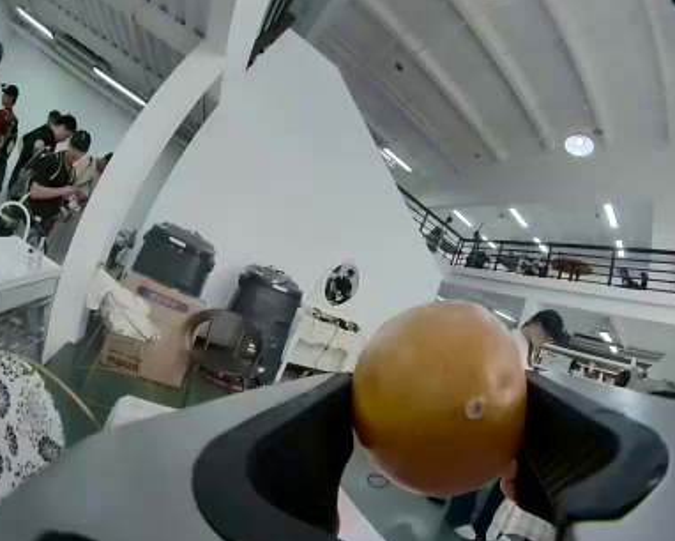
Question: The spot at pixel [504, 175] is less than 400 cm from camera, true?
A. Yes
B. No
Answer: B

